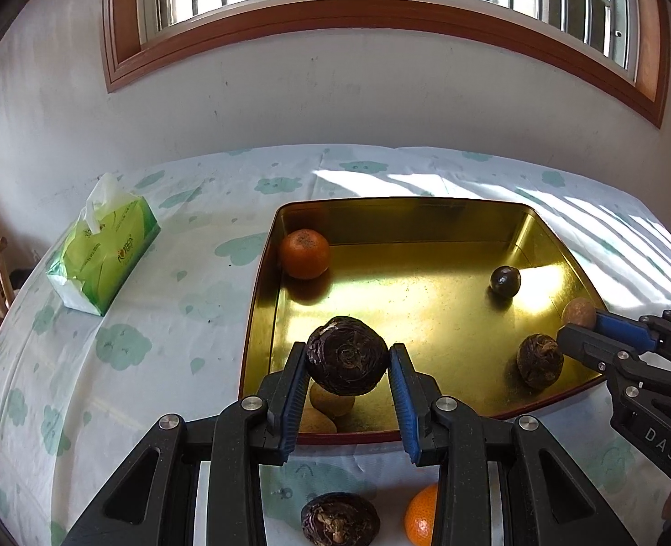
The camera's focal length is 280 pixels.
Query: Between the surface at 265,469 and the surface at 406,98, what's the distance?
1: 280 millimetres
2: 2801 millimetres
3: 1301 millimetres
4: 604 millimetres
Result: 4
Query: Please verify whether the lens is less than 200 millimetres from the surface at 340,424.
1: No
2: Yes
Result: 2
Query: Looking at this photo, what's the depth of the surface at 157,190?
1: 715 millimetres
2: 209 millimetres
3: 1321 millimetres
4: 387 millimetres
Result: 4
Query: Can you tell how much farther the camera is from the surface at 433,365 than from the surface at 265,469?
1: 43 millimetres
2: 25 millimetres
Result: 1
